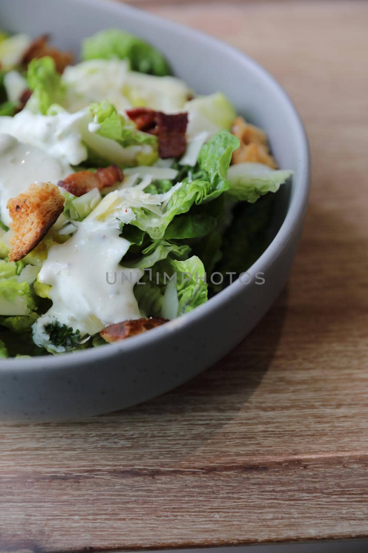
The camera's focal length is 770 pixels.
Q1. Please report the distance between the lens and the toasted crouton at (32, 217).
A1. Somewhere near 0.311 metres.

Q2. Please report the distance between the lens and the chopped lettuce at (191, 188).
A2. Somewhere near 0.320 metres.

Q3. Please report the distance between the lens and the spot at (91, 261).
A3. Somewhere near 0.310 metres.

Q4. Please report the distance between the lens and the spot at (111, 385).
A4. Somewhere near 0.286 metres.

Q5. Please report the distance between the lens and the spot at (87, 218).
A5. Somewhere near 0.324 metres.

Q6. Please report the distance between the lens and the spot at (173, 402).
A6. Somewhere near 0.323 metres.

